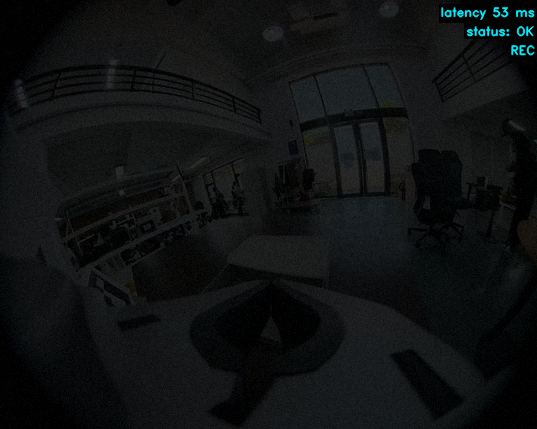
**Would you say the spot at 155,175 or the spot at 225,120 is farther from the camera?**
The spot at 225,120

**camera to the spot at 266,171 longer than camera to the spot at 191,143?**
Yes

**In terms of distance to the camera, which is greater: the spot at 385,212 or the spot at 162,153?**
The spot at 162,153

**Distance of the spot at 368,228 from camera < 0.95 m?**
Yes

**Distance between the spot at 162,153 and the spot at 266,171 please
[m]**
3.52 m

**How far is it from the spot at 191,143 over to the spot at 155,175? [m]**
2.08 m

